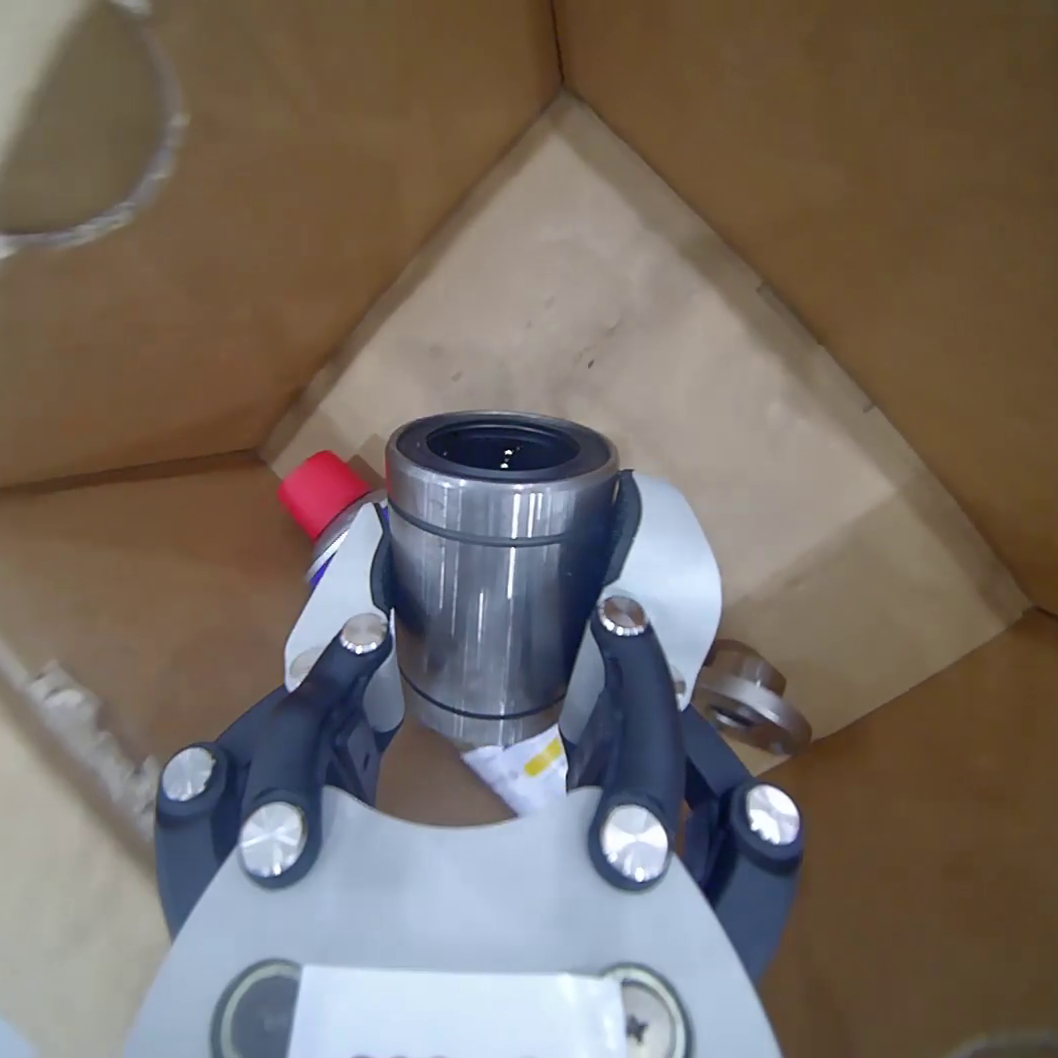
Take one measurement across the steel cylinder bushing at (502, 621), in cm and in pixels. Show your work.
True size ≈ 8.3 cm
Edge pixels: (502, 412), (502, 744)
Size in the image = 744 - 412 = 332 px
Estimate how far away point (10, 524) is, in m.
0.133
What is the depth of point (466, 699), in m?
0.107
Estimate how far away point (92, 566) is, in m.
0.145
